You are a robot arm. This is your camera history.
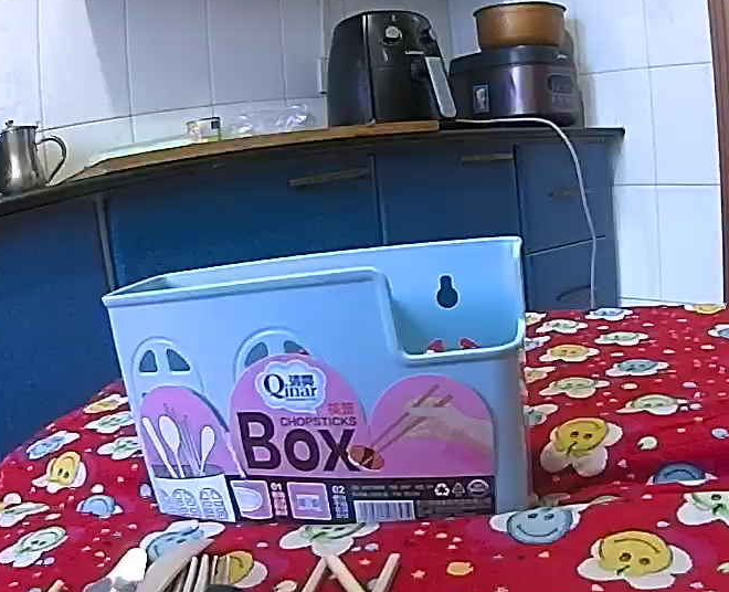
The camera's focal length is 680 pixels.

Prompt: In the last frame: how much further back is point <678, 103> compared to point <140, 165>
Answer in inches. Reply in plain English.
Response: How much farther point <678, 103> is than point <140, 165> from the camera: 24.6 inches.

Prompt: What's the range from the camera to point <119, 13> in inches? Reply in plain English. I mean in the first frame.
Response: From the lens, point <119, 13> is about 51.6 inches away.

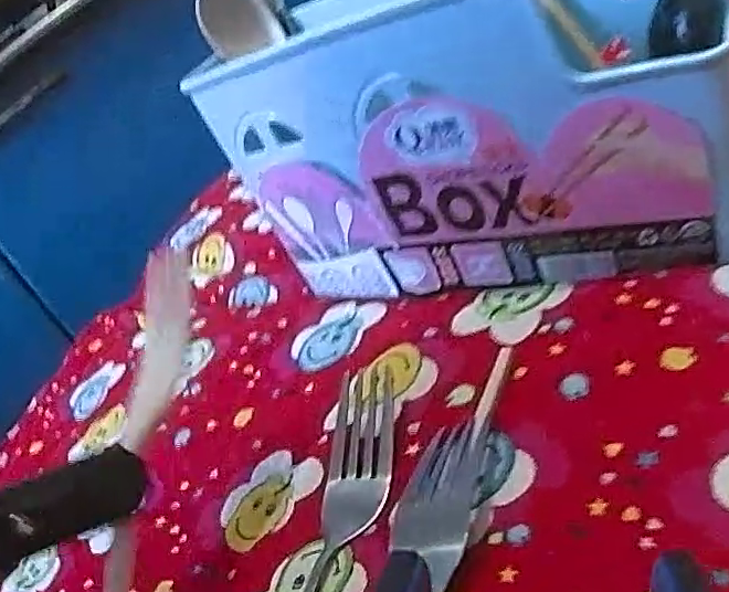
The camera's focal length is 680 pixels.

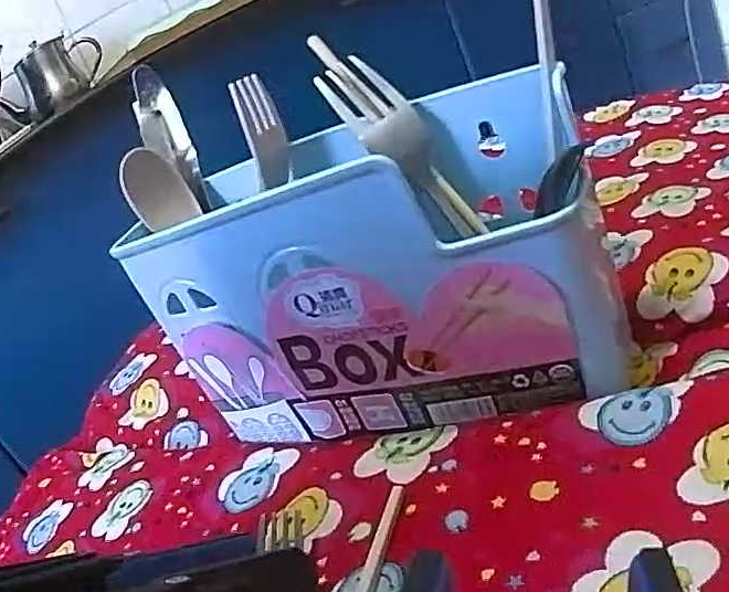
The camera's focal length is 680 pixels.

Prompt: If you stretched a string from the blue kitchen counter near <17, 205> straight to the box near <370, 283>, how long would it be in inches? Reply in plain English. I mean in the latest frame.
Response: The straight-line distance between the blue kitchen counter near <17, 205> and the box near <370, 283> is 25.9 inches.

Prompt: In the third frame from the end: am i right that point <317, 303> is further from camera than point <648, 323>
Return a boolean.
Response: false

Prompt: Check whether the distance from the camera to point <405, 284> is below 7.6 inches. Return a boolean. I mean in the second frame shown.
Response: false

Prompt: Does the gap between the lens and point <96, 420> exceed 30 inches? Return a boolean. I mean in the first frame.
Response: false

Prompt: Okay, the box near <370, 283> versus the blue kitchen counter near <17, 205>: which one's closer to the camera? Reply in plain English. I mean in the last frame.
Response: The nearer to the camera, of the box near <370, 283> and the blue kitchen counter near <17, 205>, is the box.

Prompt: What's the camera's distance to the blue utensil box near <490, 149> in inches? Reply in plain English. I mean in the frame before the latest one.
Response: The blue utensil box near <490, 149> lies at roughly 8.0 inches from the camera.

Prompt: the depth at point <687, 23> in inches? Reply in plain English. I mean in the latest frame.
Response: From where the picture was taken, point <687, 23> is about 51.6 inches away.

